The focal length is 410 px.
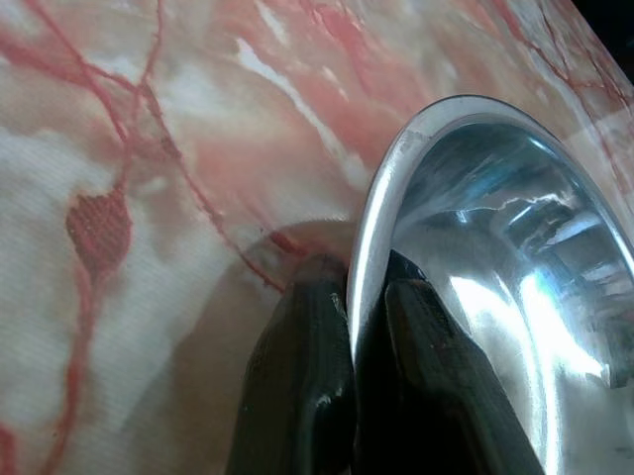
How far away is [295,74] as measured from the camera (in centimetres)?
16.5

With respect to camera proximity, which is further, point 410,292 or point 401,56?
point 401,56

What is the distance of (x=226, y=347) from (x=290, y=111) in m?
0.093

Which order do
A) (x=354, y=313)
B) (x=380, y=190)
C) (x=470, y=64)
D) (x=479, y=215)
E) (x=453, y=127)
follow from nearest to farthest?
(x=354, y=313) < (x=380, y=190) < (x=453, y=127) < (x=479, y=215) < (x=470, y=64)

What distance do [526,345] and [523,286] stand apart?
0.025m

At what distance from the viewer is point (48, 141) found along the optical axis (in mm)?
100

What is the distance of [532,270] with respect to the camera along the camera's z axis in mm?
170

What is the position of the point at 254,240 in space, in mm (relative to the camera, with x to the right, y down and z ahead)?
(-21, 0, 122)

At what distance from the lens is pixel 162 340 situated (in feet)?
0.312

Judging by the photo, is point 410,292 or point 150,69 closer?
point 410,292

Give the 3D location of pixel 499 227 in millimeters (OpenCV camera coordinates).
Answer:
(72, -5, 163)

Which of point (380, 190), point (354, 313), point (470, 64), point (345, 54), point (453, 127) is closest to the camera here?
point (354, 313)

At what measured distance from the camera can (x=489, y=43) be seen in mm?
320

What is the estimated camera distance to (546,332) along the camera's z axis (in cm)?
17.0

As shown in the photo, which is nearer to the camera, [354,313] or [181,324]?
[354,313]

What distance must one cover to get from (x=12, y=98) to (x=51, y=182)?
2.5cm

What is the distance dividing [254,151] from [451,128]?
6.4cm

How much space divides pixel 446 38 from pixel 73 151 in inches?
9.94

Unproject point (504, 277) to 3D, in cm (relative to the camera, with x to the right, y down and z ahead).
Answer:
(7.7, 1.6, 16.9)

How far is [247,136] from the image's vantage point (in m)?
0.137

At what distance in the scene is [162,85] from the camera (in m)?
0.126

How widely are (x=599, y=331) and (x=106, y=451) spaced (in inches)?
7.18

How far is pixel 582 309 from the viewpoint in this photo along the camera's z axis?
0.170 meters
